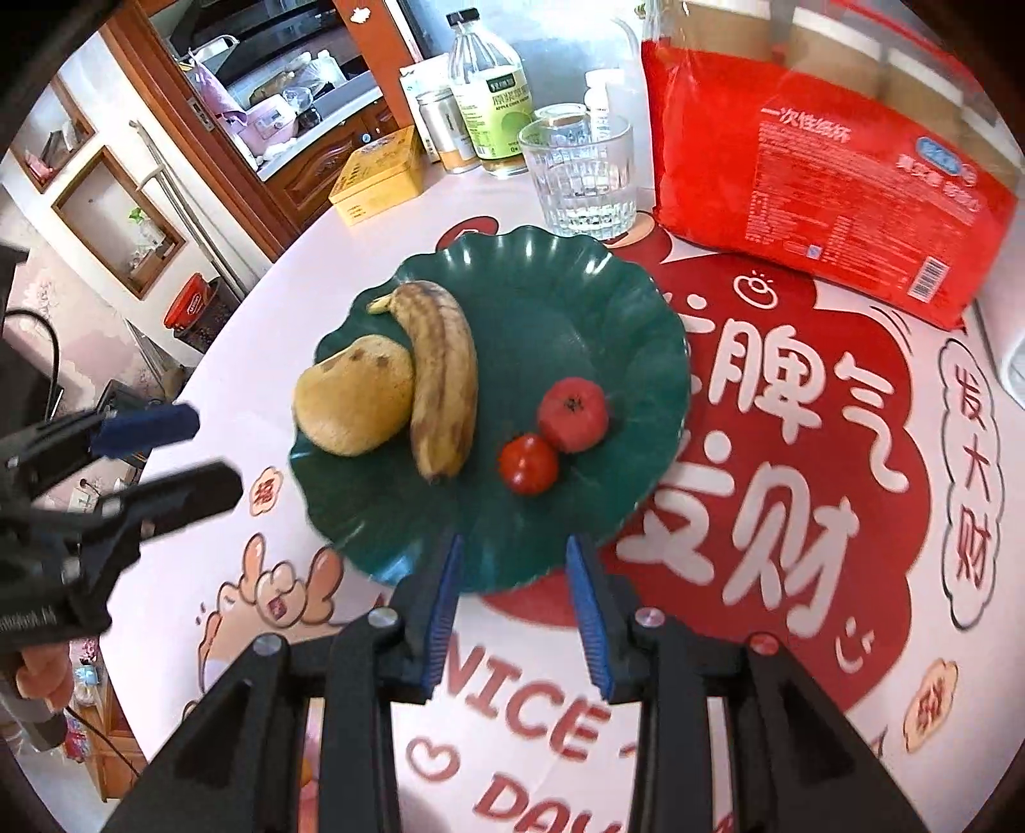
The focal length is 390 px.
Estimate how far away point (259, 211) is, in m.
0.82
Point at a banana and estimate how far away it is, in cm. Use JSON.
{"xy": [425, 307], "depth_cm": 21.7}
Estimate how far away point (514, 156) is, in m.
0.33
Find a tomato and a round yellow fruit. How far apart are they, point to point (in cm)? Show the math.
Tomato: pixel (528, 464), depth ≈ 17.8 cm
Round yellow fruit: pixel (353, 400), depth ≈ 18.5 cm
Offset in the image plane ≈ 9.3 cm
Depth offset = 18.5 - 17.8 = 0.7 cm
Straight-line distance = sqrt(offset in the image plane^2 + depth offset^2) = sqrt(9.3^2 + 0.7^2) = 9.3 cm
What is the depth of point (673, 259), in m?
0.24
